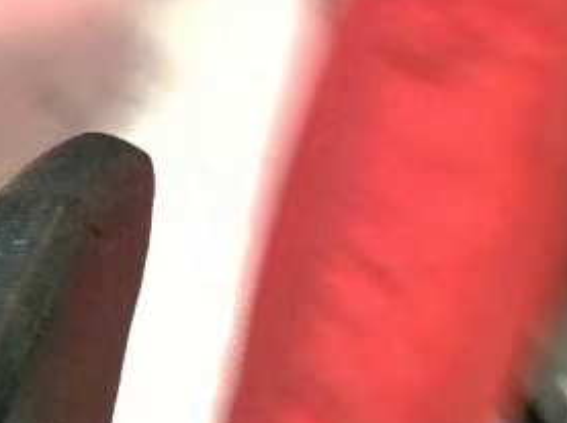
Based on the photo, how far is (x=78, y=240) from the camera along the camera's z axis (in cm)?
7.6

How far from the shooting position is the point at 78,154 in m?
0.092

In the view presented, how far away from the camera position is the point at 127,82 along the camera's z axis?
2.730ft

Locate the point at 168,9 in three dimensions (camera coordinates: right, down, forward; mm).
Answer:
(-121, -214, 869)

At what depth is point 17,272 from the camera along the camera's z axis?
2.72 inches

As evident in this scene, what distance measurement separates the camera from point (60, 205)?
0.079 metres

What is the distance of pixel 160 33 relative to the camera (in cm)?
86.1

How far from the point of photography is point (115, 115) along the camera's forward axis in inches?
32.88

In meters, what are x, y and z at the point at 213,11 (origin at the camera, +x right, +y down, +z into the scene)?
(-0.074, -0.213, 0.871)

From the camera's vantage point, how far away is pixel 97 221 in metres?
0.081

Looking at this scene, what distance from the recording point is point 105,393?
90 millimetres
